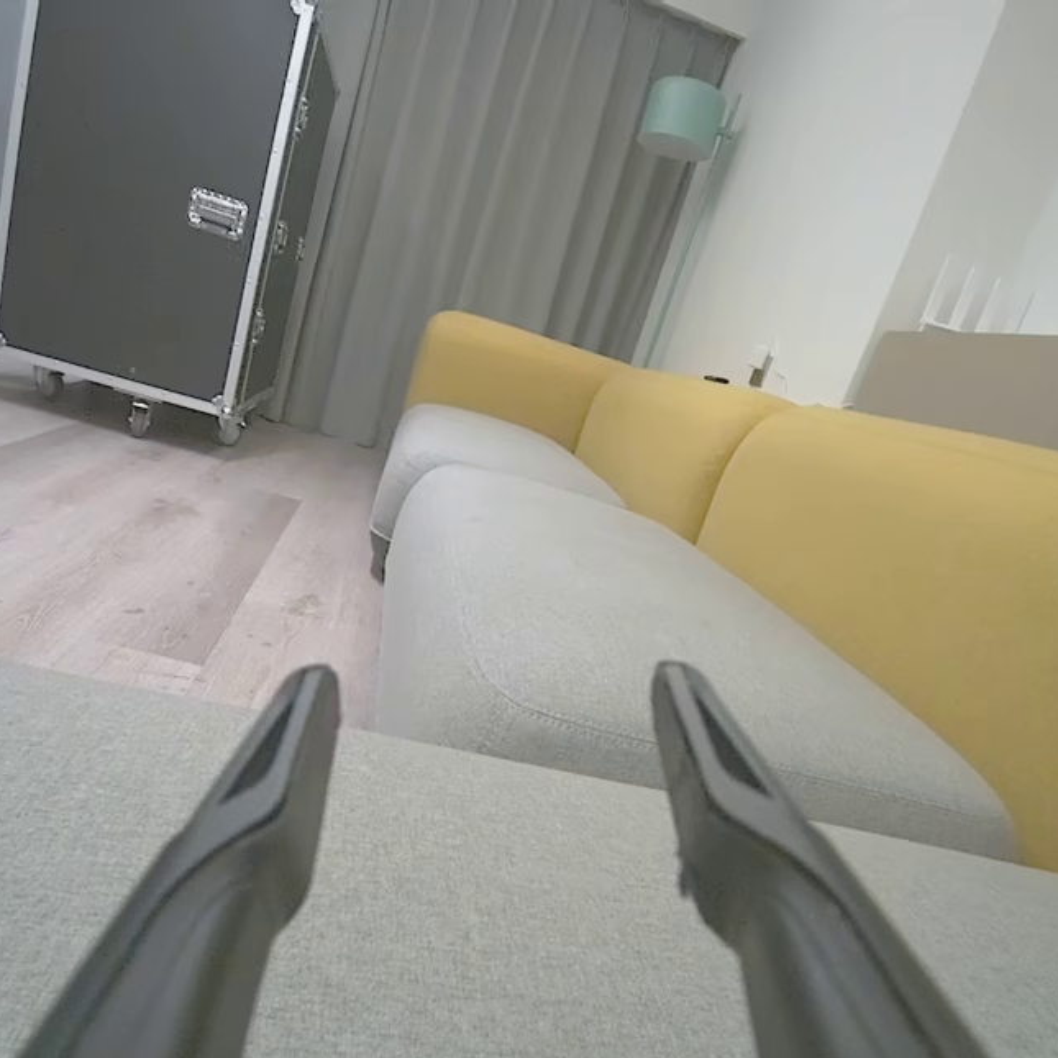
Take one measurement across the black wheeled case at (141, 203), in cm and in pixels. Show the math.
Actual span ≈ 70.9 cm
Endpoints: (11, 183), (272, 225)
Span in pixels = √((272 - 11)² + (225 - 183)²) = 264 px
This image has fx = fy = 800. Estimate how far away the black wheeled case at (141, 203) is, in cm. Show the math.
Depth = focal length × actual span / span in pixels = 800 × 70.9 / 264 = 214.8 cm
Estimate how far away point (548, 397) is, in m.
2.75
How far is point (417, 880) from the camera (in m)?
0.31
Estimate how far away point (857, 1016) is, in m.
0.06
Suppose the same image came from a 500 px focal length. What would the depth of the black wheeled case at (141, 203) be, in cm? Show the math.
Depth = focal length × actual span / span in pixels = 500 × 70.9 / 264 = 134.3 cm
